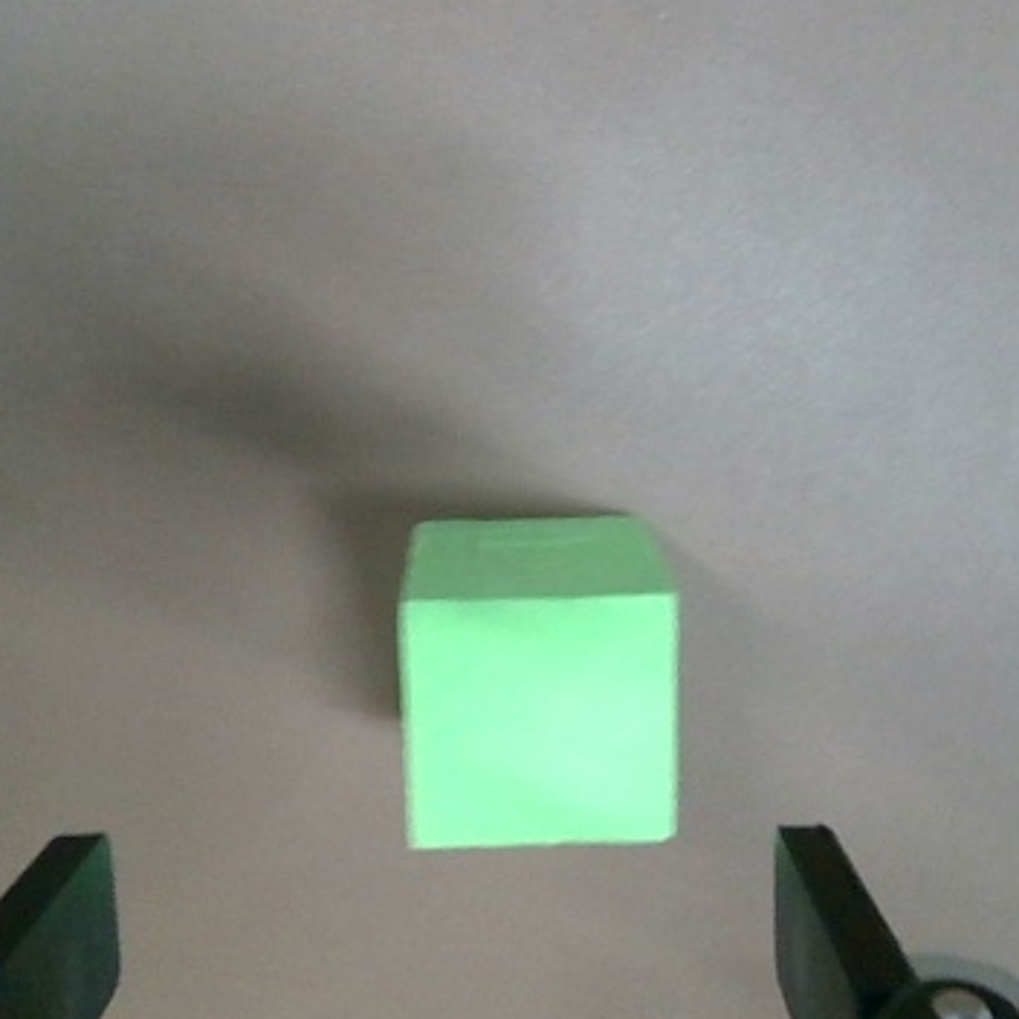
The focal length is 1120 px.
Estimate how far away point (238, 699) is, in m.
0.306
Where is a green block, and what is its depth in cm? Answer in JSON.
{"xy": [539, 681], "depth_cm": 25.0}
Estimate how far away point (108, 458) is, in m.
0.292
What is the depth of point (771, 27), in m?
0.276
